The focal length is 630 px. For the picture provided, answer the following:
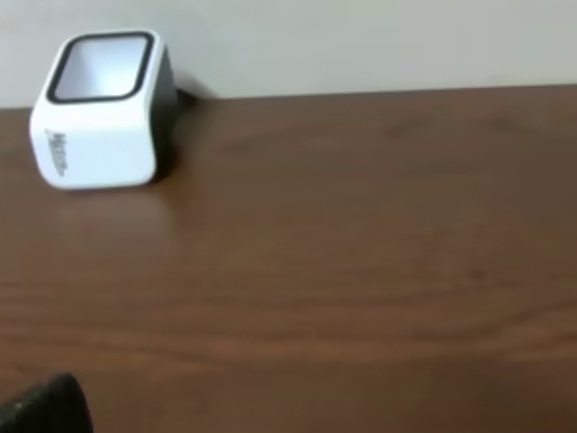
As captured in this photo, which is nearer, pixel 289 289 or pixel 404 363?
pixel 404 363

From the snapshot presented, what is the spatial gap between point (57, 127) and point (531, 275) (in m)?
0.346

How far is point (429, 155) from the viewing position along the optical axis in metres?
0.491

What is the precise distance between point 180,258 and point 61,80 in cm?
18.8

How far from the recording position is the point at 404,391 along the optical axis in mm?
304

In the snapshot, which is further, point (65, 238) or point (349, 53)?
point (349, 53)

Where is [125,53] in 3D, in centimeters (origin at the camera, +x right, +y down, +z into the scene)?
(-12.6, -13.0, 52.1)

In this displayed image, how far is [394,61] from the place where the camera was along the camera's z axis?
58.3cm

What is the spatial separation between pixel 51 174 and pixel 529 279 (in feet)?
1.160

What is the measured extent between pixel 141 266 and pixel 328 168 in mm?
158

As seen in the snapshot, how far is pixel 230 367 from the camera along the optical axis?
0.335 m

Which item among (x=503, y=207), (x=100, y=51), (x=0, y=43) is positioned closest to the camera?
(x=503, y=207)

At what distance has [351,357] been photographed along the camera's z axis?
0.328m

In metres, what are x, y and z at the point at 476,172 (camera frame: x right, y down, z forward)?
(0.142, -0.033, 0.459)

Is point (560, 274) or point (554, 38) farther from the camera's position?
point (554, 38)

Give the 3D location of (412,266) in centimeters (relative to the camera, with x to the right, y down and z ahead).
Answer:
(7.6, 3.0, 38.1)

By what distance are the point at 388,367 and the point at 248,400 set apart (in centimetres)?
7.0

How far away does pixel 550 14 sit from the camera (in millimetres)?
537

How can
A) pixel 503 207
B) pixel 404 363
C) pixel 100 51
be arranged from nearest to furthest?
pixel 404 363 < pixel 503 207 < pixel 100 51

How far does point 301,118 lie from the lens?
57.7 centimetres

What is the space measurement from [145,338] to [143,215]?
13.0cm

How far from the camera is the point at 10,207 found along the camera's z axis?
503 mm

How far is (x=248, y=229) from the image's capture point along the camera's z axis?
439 millimetres
